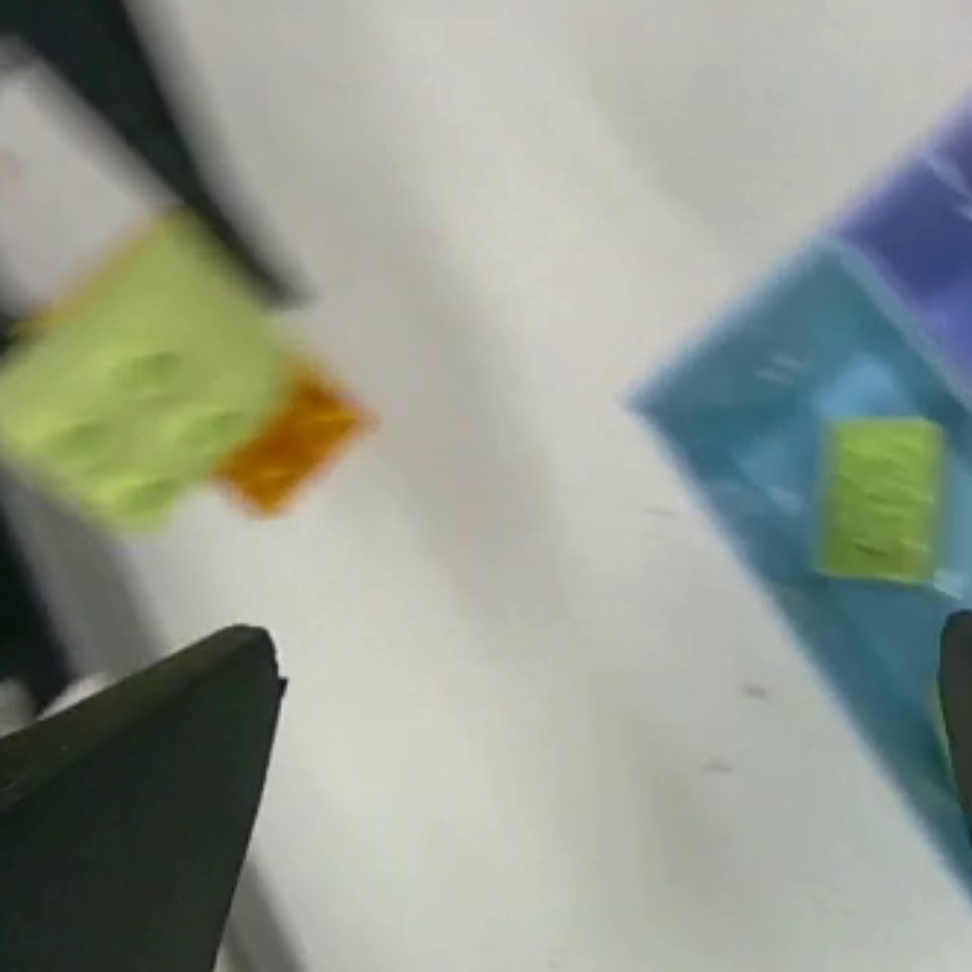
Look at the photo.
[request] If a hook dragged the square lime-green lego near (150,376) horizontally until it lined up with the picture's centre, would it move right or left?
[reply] Right.
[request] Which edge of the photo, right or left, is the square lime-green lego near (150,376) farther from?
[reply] Right.
